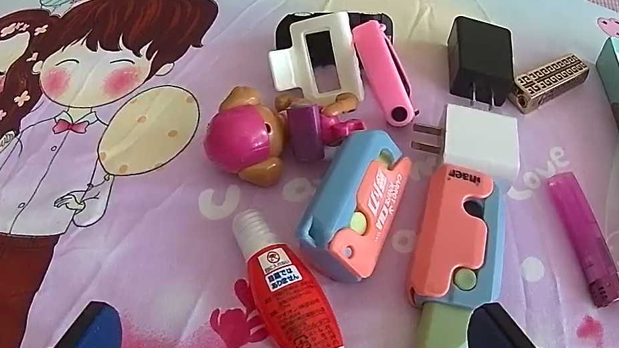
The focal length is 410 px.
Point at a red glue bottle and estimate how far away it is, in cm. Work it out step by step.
Pixel: (291, 298)
Endpoints: (254, 302), (312, 273)
Apparent size = √((312 − 254)² + (302 − 273)²) = 65 px
Actual size ≈ 2.7 cm
Depth = focal length × actual size ÷ apparent size = 410 × 2.7 ÷ 65 = 17.0 cm
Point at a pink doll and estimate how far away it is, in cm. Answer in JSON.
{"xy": [244, 144], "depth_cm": 18.9}
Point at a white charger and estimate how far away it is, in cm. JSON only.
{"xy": [482, 140], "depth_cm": 19.5}
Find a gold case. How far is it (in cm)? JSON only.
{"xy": [552, 80], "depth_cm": 23.3}
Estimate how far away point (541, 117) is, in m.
0.232
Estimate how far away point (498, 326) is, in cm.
9.2
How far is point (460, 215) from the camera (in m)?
0.180
